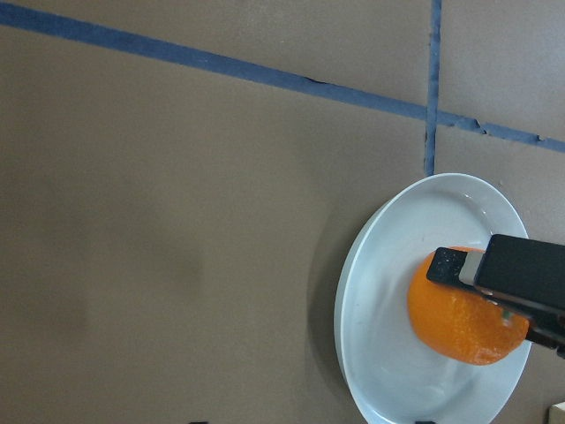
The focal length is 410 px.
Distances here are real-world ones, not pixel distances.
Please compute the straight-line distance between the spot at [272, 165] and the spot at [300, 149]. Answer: Roughly 2.1 centimetres in a straight line.
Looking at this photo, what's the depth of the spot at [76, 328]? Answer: 19.1 centimetres or so.
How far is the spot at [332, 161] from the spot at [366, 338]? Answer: They're about 11.7 centimetres apart.
